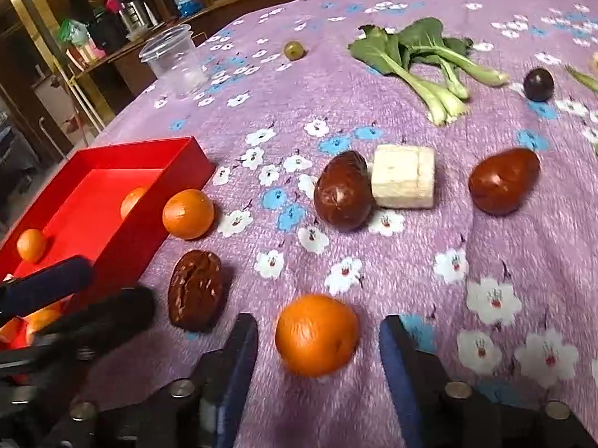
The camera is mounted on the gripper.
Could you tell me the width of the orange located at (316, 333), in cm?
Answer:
3.2 cm.
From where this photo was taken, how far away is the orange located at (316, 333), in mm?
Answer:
120 mm.
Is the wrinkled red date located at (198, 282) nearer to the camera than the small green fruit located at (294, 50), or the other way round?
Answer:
The wrinkled red date.
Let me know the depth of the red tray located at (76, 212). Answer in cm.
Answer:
30.3 cm.
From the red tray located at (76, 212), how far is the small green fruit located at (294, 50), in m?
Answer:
0.302 m.
